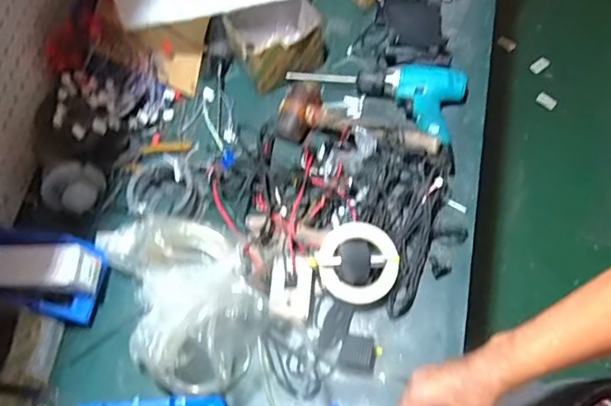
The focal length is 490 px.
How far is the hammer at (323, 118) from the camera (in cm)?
79.3
